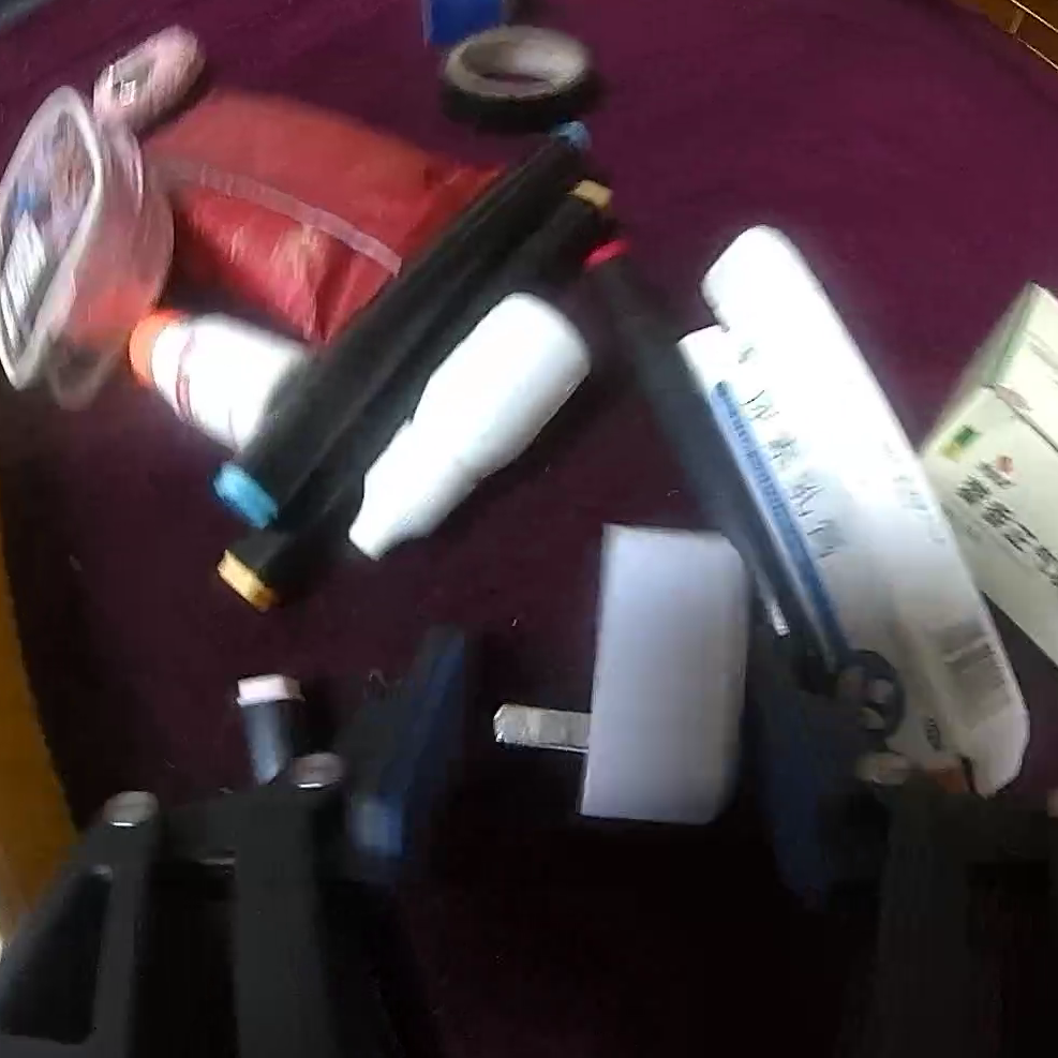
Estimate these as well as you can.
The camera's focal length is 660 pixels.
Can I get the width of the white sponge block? about 2.3 cm
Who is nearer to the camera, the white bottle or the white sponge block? the white sponge block
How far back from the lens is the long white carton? about 12.8 cm
